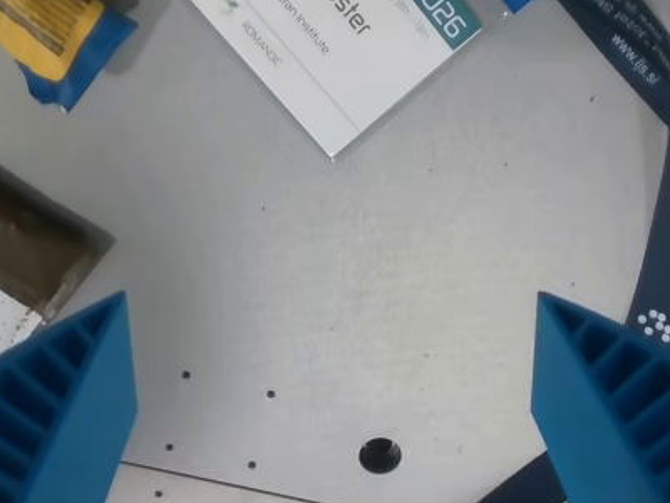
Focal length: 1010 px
How far is the white name badge at [317, 7] from me, looking through this camera (centimeters)? A rough figure will do. -> 36 cm
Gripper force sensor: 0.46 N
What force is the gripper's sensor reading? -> 0.46 N
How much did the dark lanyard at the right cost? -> Can't tell from the photo
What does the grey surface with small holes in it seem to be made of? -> Metal
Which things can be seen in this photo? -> A grey surface with holes, a white badge in a clear sleeve, a dark printed lanyard, a yellow and blue packet, a brown object at the left edge, and two blue gripper fingers.
